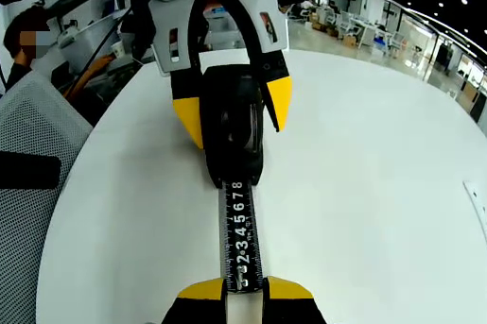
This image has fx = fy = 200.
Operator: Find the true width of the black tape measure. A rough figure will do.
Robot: 0.02 meters.
